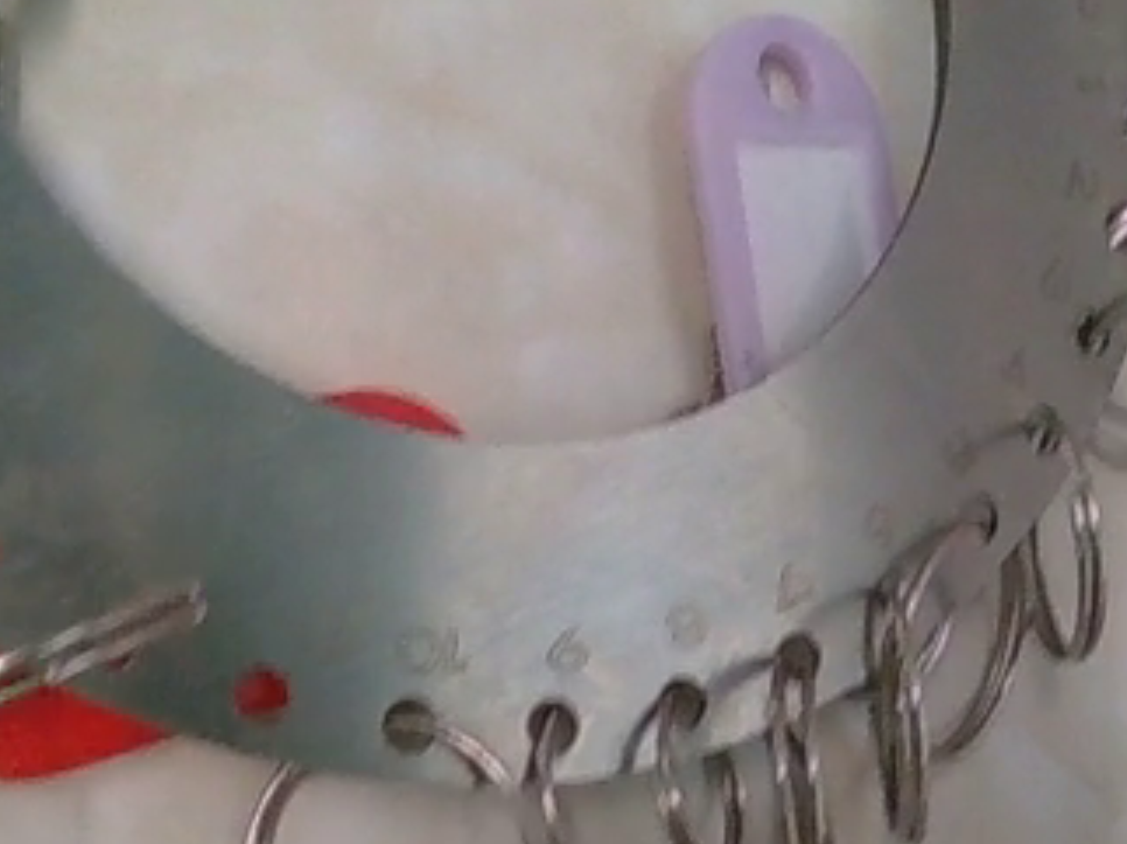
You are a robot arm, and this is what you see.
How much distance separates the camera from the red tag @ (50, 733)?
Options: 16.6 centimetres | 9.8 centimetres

9.8 centimetres

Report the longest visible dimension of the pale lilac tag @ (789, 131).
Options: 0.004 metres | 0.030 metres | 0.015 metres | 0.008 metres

0.030 metres

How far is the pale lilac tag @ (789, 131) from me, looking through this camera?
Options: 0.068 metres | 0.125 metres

0.125 metres

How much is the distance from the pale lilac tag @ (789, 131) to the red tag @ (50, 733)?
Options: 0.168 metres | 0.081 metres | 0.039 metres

0.081 metres

